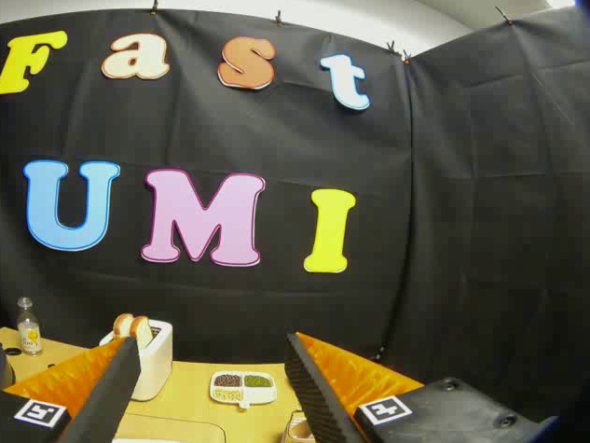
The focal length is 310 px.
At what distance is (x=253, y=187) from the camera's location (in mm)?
926

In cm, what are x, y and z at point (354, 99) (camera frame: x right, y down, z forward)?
(28.2, -56.6, 115.2)

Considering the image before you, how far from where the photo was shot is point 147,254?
2.600 ft

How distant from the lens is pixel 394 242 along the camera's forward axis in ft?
3.743

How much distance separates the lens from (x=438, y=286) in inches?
39.81

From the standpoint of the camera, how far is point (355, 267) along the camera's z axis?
106.2cm

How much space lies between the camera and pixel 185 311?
824mm

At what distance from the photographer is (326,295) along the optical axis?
1011 mm

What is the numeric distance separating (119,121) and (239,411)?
1.009 m

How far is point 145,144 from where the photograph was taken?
0.823 m

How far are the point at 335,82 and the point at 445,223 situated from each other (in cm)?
77.1

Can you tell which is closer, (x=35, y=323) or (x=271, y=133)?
(x=35, y=323)

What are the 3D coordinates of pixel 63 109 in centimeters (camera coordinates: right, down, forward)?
(-75.9, -44.1, 71.9)

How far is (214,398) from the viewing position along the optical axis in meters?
0.553

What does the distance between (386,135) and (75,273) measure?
4.271 feet

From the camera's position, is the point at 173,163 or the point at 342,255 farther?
the point at 342,255

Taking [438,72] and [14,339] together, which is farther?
[438,72]

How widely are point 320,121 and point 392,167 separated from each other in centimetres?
36.9

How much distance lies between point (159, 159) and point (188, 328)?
613 millimetres

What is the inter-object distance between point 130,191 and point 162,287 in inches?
13.70

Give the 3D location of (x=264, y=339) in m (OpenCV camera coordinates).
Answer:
(-0.079, 0.439, 0.915)
